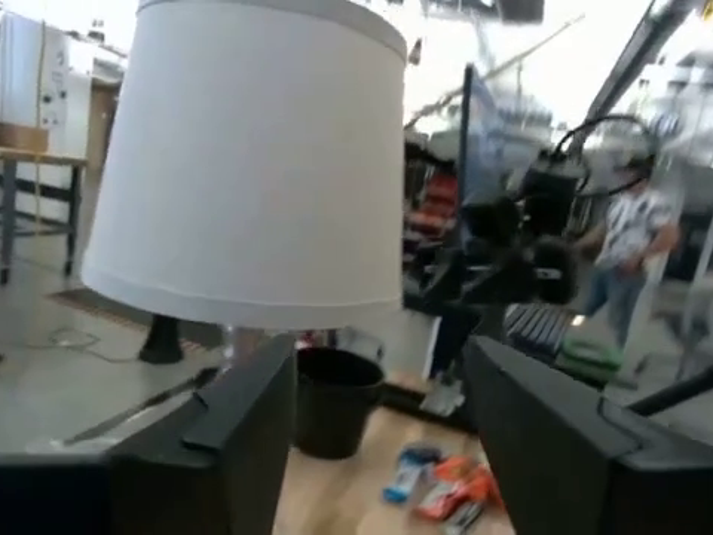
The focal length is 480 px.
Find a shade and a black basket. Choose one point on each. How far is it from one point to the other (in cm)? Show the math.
Shade: pixel (254, 165), depth ≈ 30.0 cm
Black basket: pixel (336, 400), depth ≈ 62.9 cm
Offset in the image plane ≈ 23.9 cm
Depth offset = 62.9 - 30.0 = 32.9 cm
Straight-line distance = √(offset in the image plane² + depth offset²) = √(23.9² + 32.9²) = 40.7 cm
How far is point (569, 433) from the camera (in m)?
0.07
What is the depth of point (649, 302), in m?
3.54
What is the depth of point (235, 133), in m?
0.30
